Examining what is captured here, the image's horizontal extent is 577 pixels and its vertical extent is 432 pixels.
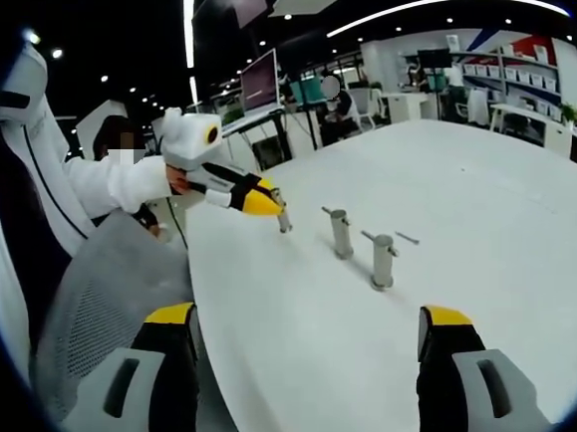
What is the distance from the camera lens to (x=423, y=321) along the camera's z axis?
0.081 m

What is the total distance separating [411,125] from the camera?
782 mm

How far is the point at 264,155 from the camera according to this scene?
8.525ft

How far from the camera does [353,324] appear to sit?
182 millimetres

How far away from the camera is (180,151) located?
0.747ft

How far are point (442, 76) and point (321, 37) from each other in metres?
2.798

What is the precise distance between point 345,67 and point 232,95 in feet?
9.512

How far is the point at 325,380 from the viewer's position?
14.1 cm

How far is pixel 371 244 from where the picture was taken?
0.886ft

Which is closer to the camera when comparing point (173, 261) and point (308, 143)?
point (173, 261)

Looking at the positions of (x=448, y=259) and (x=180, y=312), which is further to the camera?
(x=448, y=259)

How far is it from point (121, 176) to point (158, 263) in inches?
6.04

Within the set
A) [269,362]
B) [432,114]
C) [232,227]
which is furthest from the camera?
[432,114]

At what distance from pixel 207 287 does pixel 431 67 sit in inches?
170.65

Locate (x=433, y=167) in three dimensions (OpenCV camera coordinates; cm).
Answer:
(34.2, -11.5, 40.4)

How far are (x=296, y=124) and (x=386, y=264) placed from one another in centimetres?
216.7

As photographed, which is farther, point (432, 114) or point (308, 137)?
point (432, 114)

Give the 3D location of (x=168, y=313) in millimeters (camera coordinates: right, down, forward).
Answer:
(-62, 49, 87)

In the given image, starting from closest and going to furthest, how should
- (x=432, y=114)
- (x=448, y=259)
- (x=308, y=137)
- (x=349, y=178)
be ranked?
(x=448, y=259), (x=349, y=178), (x=308, y=137), (x=432, y=114)

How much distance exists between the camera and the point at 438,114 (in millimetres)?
2802

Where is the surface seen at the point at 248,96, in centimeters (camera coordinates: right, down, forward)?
(-19.5, -56.9, 87.5)

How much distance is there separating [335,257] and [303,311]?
0.289 ft

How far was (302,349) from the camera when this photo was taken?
17.4 cm
